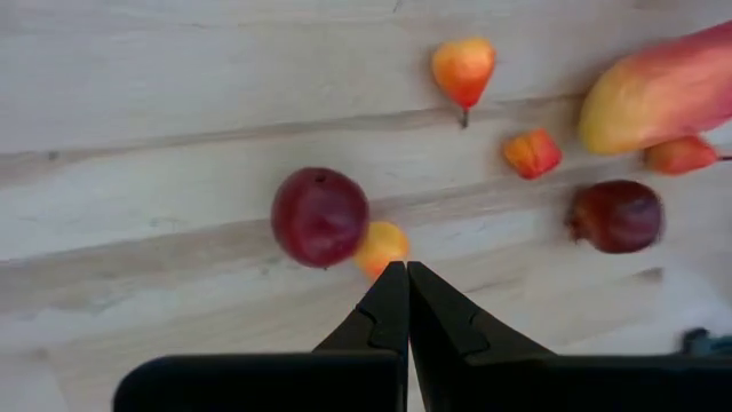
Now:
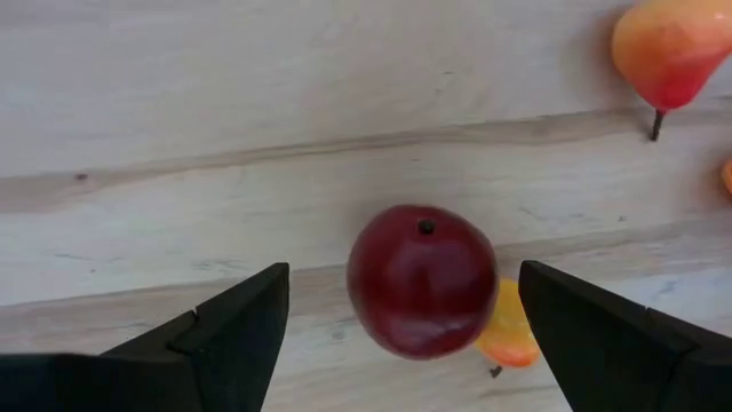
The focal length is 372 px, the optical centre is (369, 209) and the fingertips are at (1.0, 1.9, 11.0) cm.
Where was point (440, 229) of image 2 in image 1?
[329, 179]
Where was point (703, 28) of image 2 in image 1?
[474, 62]
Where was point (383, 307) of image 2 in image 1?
[296, 231]
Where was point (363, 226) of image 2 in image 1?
[279, 184]
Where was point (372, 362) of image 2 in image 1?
[287, 289]
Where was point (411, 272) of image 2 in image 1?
[313, 206]
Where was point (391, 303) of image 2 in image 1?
[301, 228]
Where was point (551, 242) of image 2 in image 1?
[409, 196]
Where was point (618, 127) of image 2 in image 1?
[444, 119]
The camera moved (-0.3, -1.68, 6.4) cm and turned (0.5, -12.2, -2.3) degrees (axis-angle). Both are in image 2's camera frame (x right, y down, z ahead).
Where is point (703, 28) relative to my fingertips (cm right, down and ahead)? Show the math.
Same point in image 1: (474, 62)
Lens distortion: small
Corrected for the turn = (474, 62) rotated by (-0.5, 12.2, 2.3) degrees = (572, 59)
Disparity in x = 572 - 703 = -131 px
Pixels from centre = 572 - 369 = 203 px
Depth = (focal length · move right - pixels from centre · move ahead) / disparity = (372 · (-0.3) - 203 · 6.4) / (-131) = (-111.6 - 1299.2) / (-131) = -1410.8 / (-131) = 10.8 cm
Right of the camera = (x - centre x) · depth / focal length = (703 - 369) · 10.8 / 372 = 9.7 cm
Down from the camera = (y - centre y) · depth / focal length = (28 - 209) · 10.8 / 372 = -5.3 cm
Offset = (right, down, depth) - fingertips = (9.7, -5.3, 10.8) - (1.0, 1.9, 11.0) = (8.7, -7.2, -0.2) cm
If I closed now, would that point be between the fingertips? no
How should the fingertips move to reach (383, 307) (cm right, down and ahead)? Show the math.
Same point in image 1: (296, 231)
Lens distortion: small
Corrected for the turn = (296, 231) rotated by (-0.5, 12.2, 2.3) degrees = (375, 233)
Disparity in y = 233 - 307 = -74 px
Pixels from centre = 233 - 209 = 24 px
Depth = (focal length · move down - pixels from centre · move ahead) / disparity = (372 · (-1.68) - 24 · 6.4) / (-74) = (-624.96 - 153.6) / (-74) = -778.56 / (-74) = 10.5 cm
Right of the camera = (x - centre x) · depth / focal length = (383 - 369) · 10.5 / 372 = 0.4 cm
Down from the camera = (y - centre y) · depth / focal length = (307 - 209) · 10.5 / 372 = 2.8 cm
Offset = (right, down, depth) - fingertips = (0.4, 2.8, 10.5) - (1.0, 1.9, 11.0) = (-0.6, 0.9, -0.5) cm
If I closed now, would that point be between the fingertips? yes
